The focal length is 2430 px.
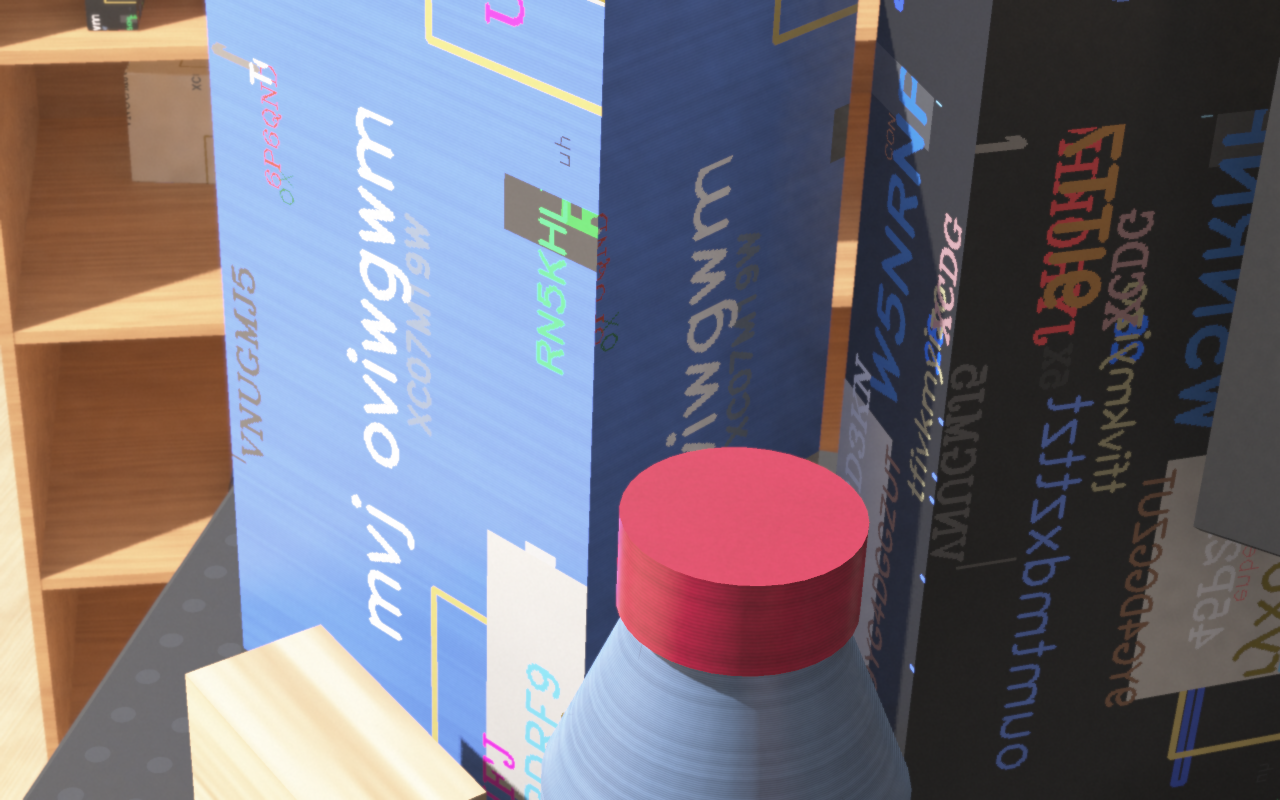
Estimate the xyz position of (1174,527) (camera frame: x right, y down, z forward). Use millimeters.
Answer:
(90, 21, 407)

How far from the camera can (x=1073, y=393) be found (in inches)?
15.17

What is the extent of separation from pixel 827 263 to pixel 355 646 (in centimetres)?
11.6

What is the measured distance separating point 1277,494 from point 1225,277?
36 millimetres

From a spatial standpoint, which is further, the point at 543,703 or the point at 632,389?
the point at 543,703

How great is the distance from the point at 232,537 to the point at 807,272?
0.16 metres

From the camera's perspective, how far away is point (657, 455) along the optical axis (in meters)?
0.40

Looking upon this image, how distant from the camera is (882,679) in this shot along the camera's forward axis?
419 mm

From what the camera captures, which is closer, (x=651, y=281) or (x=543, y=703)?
(x=651, y=281)

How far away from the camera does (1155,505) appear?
0.40 metres

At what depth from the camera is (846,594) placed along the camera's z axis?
0.29 meters

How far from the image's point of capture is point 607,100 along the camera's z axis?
0.35m

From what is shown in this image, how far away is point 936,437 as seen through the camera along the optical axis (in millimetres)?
383

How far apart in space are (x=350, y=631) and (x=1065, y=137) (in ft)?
0.56

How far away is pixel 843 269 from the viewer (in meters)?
1.47

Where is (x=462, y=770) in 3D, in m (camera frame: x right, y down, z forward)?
(-0.029, 0.060, 0.392)

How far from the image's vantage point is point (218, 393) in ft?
5.42

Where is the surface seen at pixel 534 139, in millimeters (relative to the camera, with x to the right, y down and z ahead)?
(-16, -39, 366)

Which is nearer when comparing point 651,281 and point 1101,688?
point 651,281

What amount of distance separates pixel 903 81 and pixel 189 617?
0.649 feet

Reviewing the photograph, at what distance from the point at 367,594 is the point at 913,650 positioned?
0.340 ft
